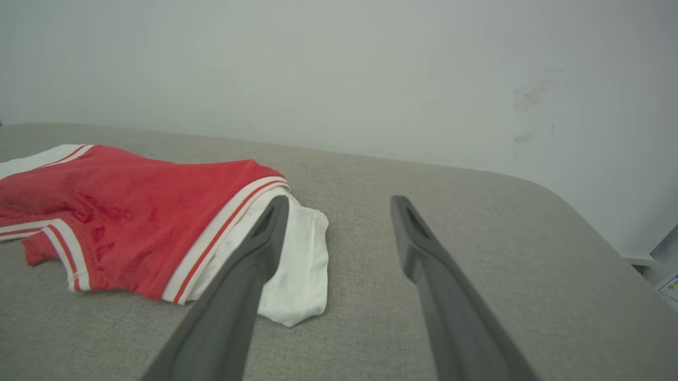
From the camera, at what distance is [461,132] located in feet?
1.894

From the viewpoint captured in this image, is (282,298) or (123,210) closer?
(282,298)

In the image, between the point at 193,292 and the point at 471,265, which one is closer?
the point at 193,292

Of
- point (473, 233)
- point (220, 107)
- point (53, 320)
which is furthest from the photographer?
point (220, 107)

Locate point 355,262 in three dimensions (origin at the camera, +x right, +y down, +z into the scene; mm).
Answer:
(16, 69, 243)

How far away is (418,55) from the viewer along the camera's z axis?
1.673ft

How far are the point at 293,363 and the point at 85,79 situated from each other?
848mm

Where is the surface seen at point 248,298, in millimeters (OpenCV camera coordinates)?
(-25, 30, 70)

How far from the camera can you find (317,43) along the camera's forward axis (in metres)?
0.520

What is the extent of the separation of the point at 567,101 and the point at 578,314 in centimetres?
48.7

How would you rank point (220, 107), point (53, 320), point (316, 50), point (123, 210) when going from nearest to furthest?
point (53, 320) → point (123, 210) → point (316, 50) → point (220, 107)

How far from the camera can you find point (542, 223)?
1.087 feet

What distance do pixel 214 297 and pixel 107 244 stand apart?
21.8 cm

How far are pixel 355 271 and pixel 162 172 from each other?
0.209 metres

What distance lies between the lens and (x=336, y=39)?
20.20 inches

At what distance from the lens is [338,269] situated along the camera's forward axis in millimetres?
235

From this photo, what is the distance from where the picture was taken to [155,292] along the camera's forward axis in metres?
0.189

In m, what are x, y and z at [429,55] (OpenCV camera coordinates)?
(0.179, -0.262, 0.508)

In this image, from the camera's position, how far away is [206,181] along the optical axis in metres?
0.245

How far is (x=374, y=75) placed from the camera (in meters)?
0.539

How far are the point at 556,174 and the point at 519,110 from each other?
0.199m

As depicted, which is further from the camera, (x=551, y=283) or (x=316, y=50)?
(x=316, y=50)
